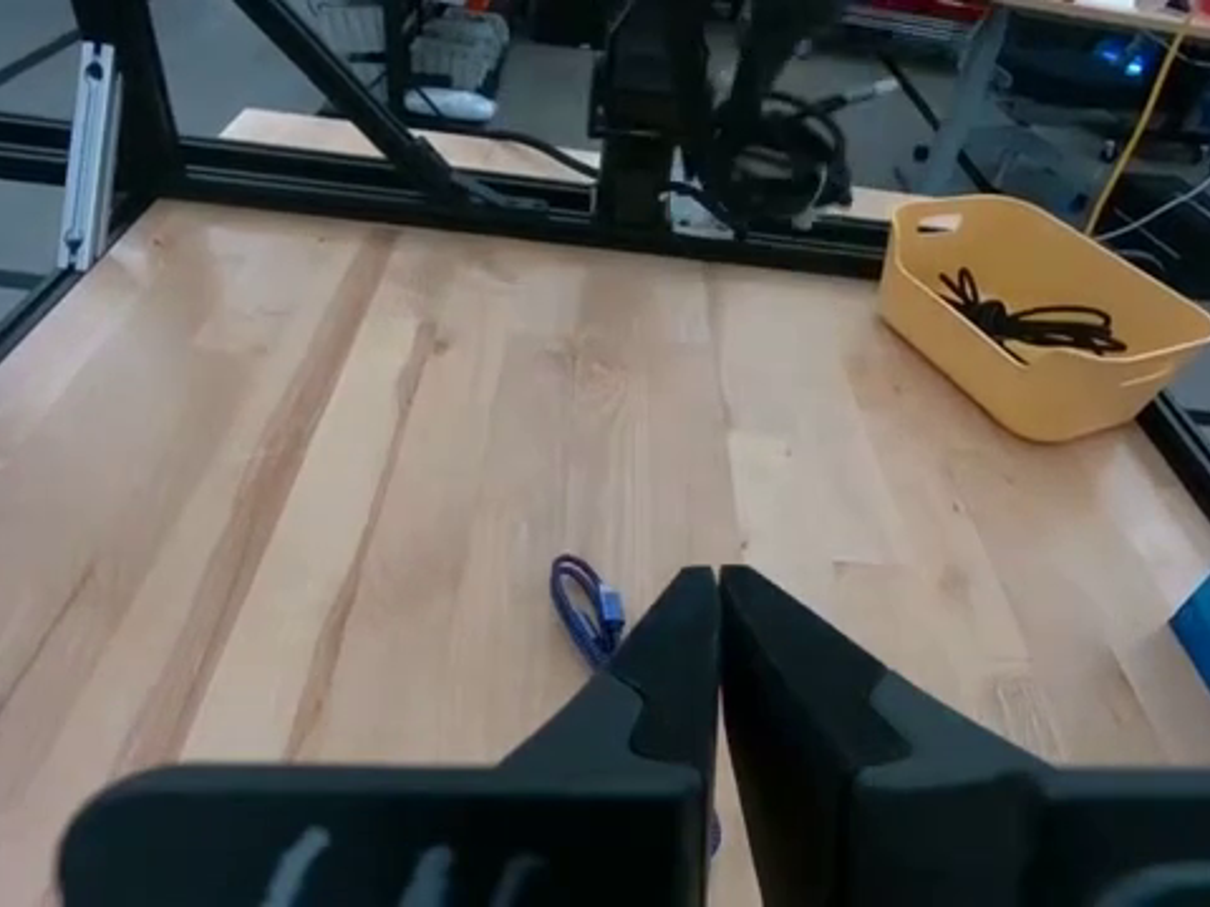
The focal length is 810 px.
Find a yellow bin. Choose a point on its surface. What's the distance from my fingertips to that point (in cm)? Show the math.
Where the fingertips would meet: pixel (713, 593), depth ≈ 10.9 cm
Yellow bin: pixel (1065, 394), depth ≈ 48.5 cm
Forward = object depth − fingertip depth = 48.5 − 10.9 = 37.6 cm
Right of the fingertips ≈ 24.8 cm
Down from the fingertips ≈ -5.5 cm
Distance = √(forward² + right² + down²) = √(37.6² + 24.8² + (-5.5)²) = 45.4 cm
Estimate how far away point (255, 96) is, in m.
2.589
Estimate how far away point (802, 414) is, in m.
0.508
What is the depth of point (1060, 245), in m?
0.586
